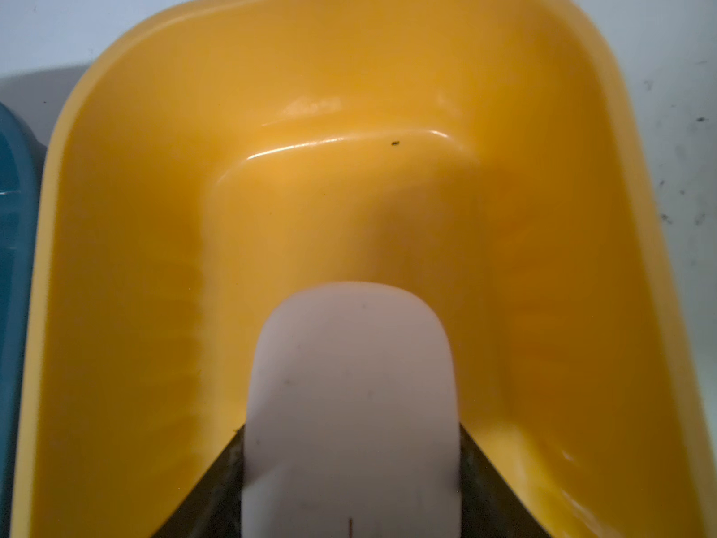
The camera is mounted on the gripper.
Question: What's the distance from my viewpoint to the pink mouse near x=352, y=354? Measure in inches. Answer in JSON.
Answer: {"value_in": 3.1}

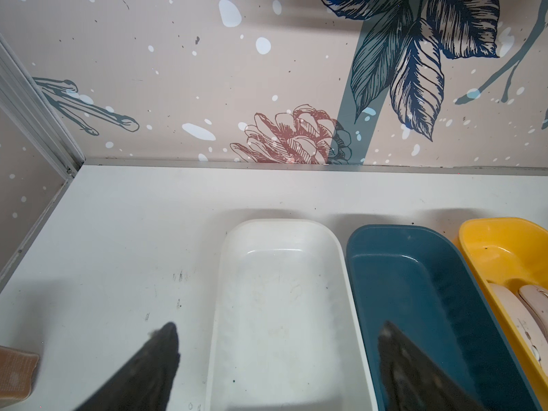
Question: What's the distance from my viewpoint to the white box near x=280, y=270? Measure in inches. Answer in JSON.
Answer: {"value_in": 14.1}

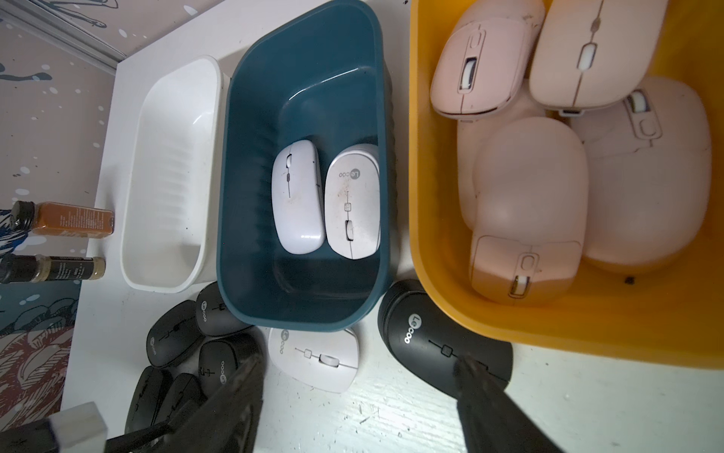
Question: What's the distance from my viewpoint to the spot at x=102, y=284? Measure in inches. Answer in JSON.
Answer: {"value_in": 17.9}

